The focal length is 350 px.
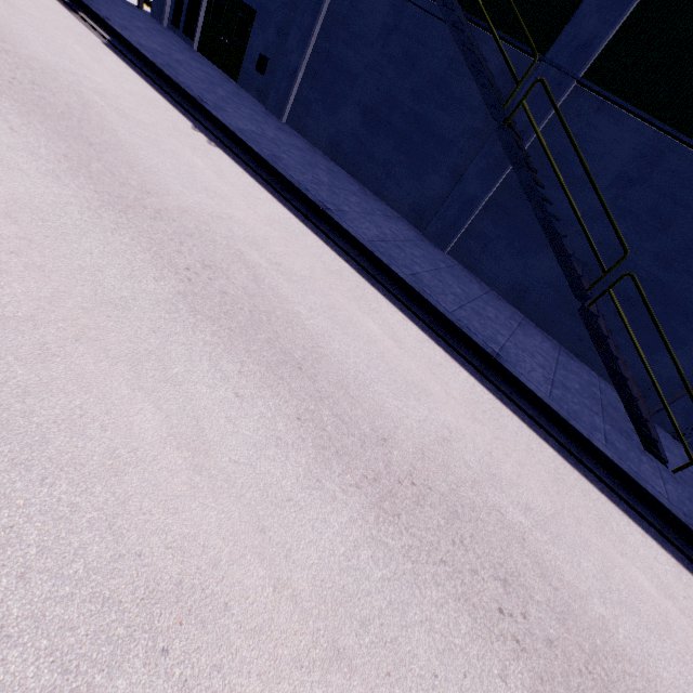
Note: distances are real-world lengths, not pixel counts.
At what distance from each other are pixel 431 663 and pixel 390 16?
46.9 feet

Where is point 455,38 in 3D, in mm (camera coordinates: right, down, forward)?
(2279, -6453, 7258)

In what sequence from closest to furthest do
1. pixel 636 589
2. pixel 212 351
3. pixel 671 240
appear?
1. pixel 212 351
2. pixel 636 589
3. pixel 671 240

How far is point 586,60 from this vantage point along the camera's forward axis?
8.02 metres

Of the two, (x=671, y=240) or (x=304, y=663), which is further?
(x=671, y=240)

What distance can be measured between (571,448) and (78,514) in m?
6.84

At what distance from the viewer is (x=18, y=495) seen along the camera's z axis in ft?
6.86

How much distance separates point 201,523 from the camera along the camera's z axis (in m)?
2.47

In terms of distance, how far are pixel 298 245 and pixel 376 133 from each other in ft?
23.4

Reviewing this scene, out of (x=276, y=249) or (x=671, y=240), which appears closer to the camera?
(x=276, y=249)

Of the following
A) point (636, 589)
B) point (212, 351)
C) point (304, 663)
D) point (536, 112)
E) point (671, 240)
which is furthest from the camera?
point (536, 112)

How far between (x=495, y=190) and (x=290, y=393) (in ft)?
30.3

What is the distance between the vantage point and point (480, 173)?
32.1 feet

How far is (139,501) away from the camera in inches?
93.4

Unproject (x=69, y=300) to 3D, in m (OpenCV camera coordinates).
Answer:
(-2.58, -0.43, 3.23)

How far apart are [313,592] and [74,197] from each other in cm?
514

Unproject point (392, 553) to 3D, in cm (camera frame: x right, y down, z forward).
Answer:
(40, 181, 303)

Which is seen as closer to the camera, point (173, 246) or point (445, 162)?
point (173, 246)

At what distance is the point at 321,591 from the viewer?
8.32 ft

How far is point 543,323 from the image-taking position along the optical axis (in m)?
10.1

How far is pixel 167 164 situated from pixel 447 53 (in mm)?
8477

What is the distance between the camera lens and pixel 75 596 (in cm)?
191

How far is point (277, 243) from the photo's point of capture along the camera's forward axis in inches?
245
